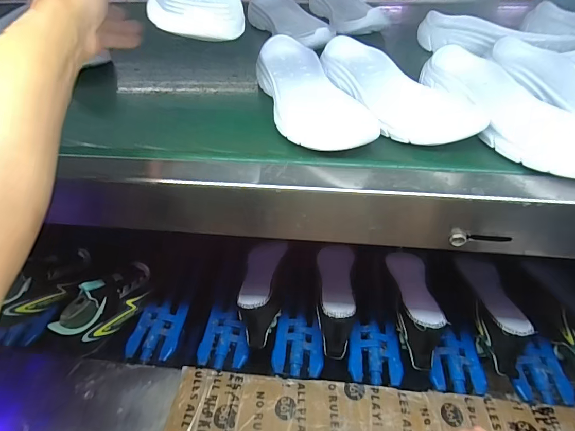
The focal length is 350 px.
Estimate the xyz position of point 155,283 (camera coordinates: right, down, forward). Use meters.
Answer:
(-0.302, 0.157, 0.808)

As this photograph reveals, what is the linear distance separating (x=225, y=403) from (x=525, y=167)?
0.530 meters

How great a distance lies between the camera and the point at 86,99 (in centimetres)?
63.5

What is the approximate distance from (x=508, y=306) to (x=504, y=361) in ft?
0.315

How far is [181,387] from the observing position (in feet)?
1.906

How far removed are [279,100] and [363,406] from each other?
0.476 metres

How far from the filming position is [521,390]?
2.003ft

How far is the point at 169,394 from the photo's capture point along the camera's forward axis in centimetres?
57.5

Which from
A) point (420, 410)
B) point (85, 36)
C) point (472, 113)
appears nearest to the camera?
point (85, 36)

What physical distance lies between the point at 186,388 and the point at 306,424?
0.203m

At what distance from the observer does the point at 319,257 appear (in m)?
0.735

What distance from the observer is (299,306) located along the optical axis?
718 mm

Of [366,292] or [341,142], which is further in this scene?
[366,292]

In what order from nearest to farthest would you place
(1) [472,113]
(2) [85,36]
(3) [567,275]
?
(2) [85,36], (1) [472,113], (3) [567,275]

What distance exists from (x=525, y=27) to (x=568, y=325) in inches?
20.88

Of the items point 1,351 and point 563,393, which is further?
point 1,351

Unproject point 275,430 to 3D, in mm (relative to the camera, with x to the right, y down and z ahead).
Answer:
(-19, 326, 532)

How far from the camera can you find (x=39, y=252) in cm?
69.8

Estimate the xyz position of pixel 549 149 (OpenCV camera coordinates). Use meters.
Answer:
(0.263, -0.066, 0.353)

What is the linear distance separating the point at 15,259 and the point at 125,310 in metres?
0.493

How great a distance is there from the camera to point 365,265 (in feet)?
2.542

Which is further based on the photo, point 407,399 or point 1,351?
point 1,351

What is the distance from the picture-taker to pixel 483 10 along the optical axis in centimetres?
117.5
